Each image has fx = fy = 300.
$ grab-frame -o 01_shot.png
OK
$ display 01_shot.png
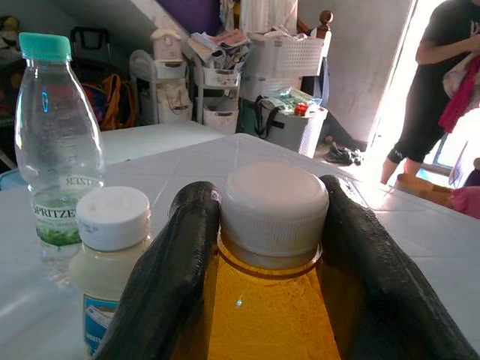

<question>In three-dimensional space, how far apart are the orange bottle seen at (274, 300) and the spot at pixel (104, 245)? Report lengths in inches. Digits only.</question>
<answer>4.5</answer>
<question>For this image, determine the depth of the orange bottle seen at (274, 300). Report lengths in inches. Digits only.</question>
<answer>3.1</answer>
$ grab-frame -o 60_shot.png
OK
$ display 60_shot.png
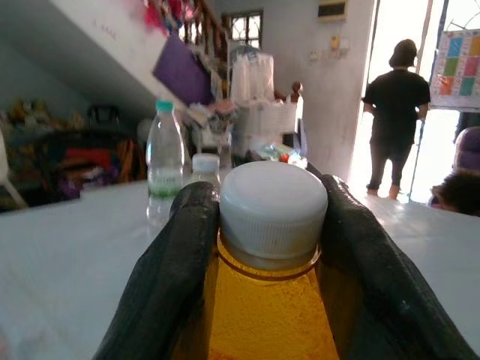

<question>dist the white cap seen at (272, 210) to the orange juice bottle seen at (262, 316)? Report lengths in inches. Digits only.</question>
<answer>1.2</answer>
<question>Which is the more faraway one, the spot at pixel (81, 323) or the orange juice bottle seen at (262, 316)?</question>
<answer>spot at pixel (81, 323)</answer>
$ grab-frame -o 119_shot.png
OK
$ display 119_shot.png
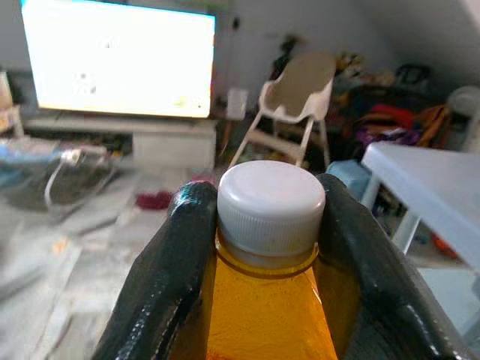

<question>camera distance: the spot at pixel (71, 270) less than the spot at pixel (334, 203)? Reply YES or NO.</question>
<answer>NO</answer>
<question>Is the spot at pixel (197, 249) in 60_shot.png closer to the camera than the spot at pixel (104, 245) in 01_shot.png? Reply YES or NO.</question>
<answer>YES</answer>
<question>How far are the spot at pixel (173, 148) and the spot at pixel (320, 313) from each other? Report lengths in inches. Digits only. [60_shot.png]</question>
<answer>17.4</answer>
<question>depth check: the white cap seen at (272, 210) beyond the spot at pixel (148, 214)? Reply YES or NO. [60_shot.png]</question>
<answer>NO</answer>
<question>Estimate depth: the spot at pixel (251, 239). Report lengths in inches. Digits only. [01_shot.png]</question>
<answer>2.9</answer>
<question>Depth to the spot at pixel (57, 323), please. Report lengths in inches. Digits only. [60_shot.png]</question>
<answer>11.3</answer>
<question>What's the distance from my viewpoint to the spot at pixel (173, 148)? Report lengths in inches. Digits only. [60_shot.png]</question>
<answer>19.6</answer>
